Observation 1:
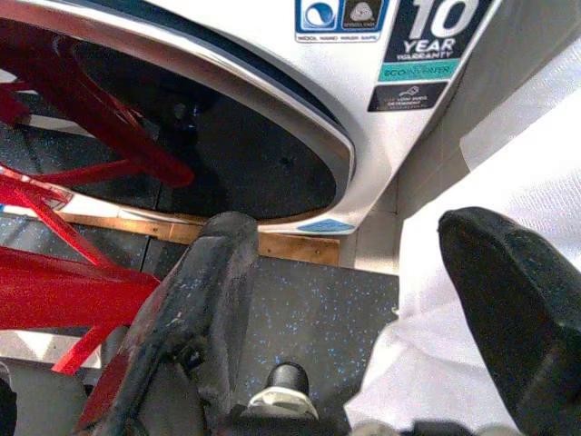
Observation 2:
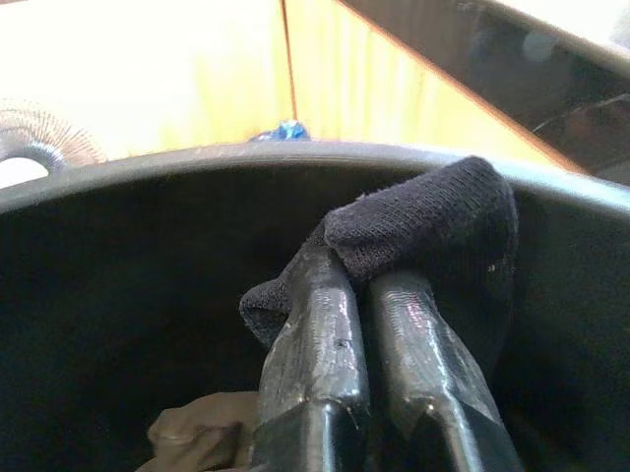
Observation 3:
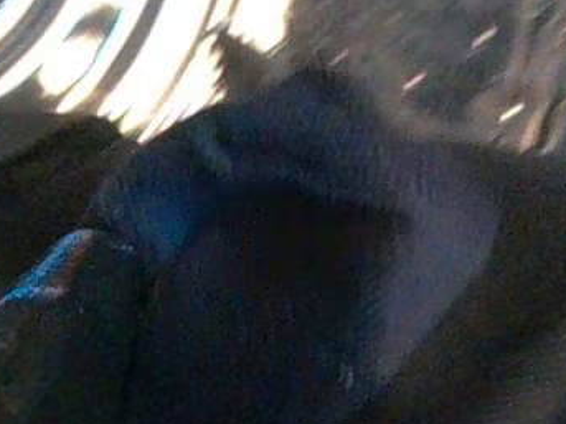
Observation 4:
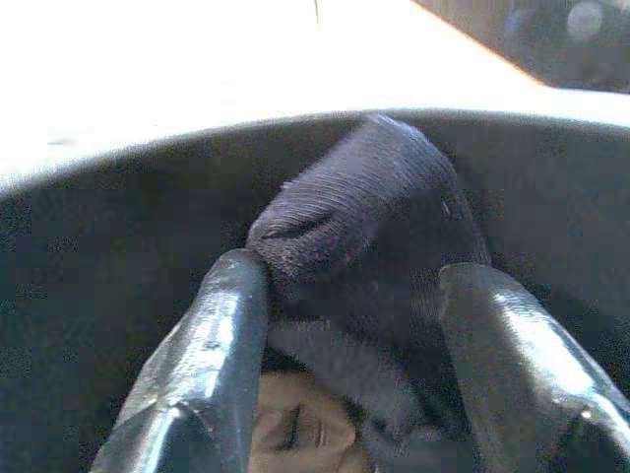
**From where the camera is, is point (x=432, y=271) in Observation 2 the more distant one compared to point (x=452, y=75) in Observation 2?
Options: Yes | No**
No

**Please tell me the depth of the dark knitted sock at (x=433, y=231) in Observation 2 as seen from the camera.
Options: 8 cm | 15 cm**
8 cm

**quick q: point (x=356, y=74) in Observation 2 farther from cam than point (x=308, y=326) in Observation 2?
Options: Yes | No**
Yes

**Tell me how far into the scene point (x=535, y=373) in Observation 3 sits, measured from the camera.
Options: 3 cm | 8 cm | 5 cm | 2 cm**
8 cm

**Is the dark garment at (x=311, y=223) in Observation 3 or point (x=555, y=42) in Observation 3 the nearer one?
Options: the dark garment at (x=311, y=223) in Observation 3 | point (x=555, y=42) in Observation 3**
the dark garment at (x=311, y=223) in Observation 3

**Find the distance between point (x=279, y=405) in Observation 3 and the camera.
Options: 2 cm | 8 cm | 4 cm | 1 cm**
8 cm

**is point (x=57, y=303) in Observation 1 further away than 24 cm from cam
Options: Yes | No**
Yes

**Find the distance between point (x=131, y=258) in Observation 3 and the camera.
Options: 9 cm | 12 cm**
9 cm

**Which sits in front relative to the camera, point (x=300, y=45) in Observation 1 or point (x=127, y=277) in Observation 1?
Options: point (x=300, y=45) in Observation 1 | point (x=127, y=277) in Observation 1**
point (x=300, y=45) in Observation 1

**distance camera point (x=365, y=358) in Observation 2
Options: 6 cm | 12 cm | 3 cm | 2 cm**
6 cm

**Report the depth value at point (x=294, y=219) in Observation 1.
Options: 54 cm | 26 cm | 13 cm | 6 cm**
54 cm

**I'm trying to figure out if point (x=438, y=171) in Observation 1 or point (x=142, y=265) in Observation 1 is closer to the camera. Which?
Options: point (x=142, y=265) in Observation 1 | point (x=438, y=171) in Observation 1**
point (x=438, y=171) in Observation 1

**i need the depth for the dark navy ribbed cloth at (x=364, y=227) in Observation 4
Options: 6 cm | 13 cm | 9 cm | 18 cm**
9 cm

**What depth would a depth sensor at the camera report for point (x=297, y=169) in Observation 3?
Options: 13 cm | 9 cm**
9 cm

